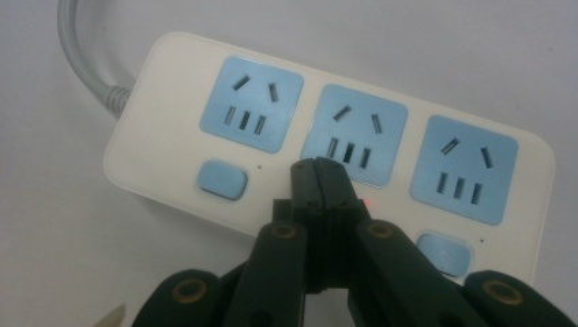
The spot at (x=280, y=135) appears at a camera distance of 11.4 cm.
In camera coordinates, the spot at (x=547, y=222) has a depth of 13.3 cm.
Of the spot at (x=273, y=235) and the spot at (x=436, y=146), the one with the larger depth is the spot at (x=436, y=146).
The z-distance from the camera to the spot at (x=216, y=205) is 11.2 cm.
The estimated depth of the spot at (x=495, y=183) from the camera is 10.8 cm.
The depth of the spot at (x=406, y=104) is 11.4 cm.
